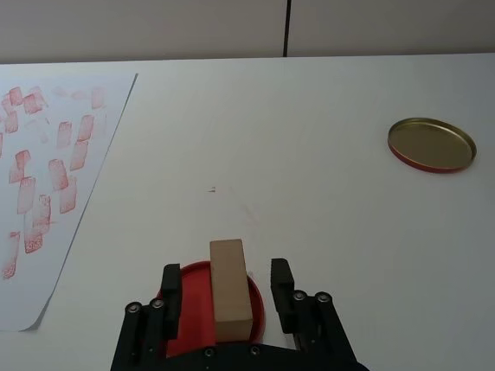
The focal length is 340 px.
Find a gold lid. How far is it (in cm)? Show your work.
Position in the image: (431, 144)
Opposite edges: (388, 145), (475, 145)
Span in the image = 475 − 388 = 87 px
True span ≈ 7.2 cm
Depth = focal length × true span / span in the image = 340 × 7.2 / 87 = 28.1 cm
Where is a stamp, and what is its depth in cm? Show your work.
Position in the image: (228, 286)
Opposite edges: (212, 291), (248, 289)
Span in the image = √((248 − 212)² + (291 − 289)²) = 36 px
True span ≈ 1.7 cm
Depth = focal length × true span / span in the image = 340 × 1.7 / 36 = 16.1 cm
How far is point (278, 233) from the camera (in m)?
0.24
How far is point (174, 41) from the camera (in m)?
0.41
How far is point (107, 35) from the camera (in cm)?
40.8
